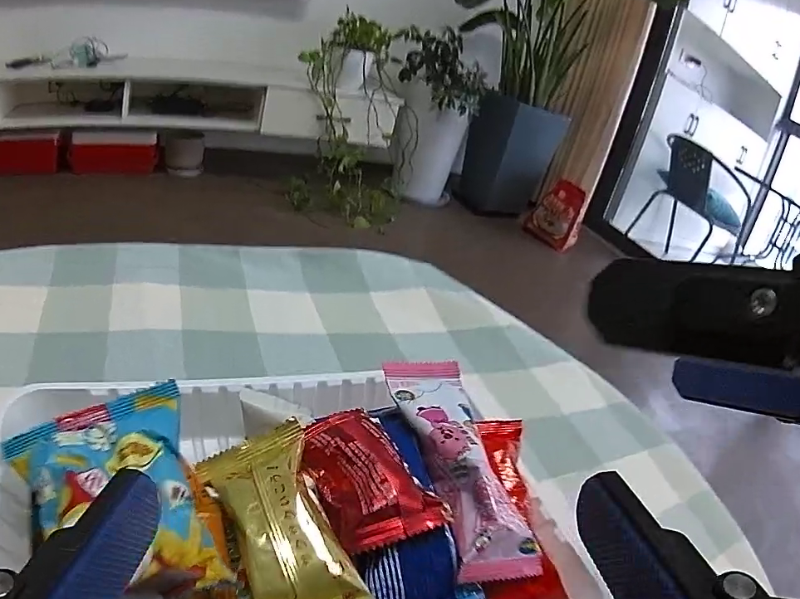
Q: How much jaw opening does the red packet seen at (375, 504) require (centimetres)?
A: 3.7 cm
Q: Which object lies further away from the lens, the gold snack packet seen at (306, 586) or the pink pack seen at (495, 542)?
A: The pink pack
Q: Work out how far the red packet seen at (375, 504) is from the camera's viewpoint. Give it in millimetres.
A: 190 mm
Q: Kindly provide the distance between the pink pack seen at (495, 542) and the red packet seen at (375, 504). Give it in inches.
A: 2.1 in
